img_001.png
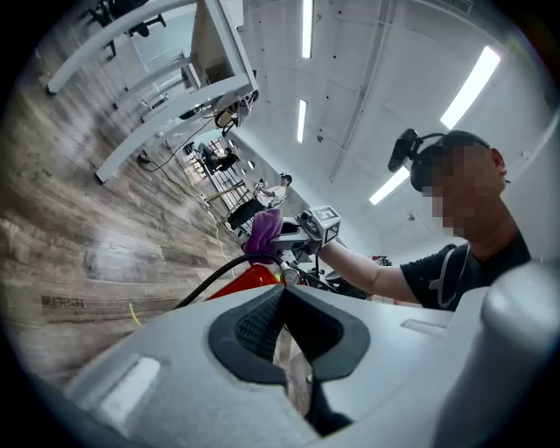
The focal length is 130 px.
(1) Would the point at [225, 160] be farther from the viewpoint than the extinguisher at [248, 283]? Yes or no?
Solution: Yes
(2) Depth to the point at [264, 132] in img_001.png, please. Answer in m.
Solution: 5.14 m
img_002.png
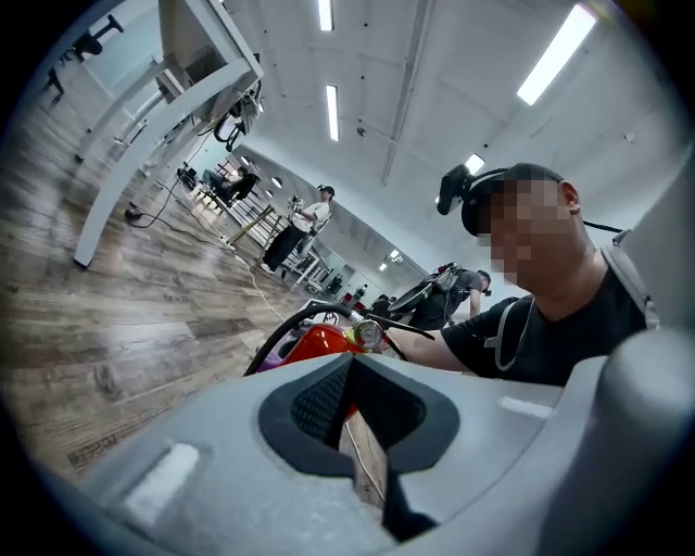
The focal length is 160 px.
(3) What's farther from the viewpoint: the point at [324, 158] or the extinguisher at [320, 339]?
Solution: The point at [324, 158]
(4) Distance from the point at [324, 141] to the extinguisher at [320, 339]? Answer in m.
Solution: 5.02 m
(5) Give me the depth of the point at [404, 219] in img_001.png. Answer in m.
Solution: 2.45 m
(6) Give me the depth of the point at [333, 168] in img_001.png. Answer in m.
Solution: 3.77 m
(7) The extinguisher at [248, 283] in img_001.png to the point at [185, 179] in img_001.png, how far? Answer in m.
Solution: 1.96 m
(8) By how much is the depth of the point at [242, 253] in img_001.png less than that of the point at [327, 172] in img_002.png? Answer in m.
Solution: 2.10 m
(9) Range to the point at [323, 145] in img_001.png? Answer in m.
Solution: 3.51 m
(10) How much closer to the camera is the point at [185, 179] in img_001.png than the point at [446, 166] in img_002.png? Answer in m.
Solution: 0.84 m
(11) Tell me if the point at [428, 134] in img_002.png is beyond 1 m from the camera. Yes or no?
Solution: Yes
